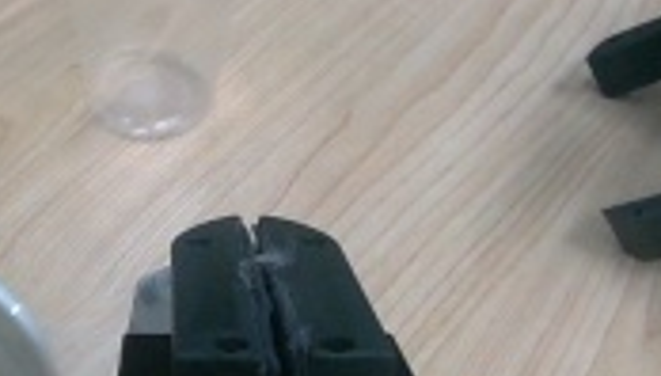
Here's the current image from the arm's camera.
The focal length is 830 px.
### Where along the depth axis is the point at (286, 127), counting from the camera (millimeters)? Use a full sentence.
The point at (286, 127) lies at roughly 321mm from the camera.

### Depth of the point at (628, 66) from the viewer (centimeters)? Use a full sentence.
The point at (628, 66) is at a depth of 35.0cm.

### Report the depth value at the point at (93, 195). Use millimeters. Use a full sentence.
The camera sees the point at (93, 195) at a depth of 282mm.

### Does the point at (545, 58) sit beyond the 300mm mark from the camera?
yes

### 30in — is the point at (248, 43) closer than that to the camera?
yes

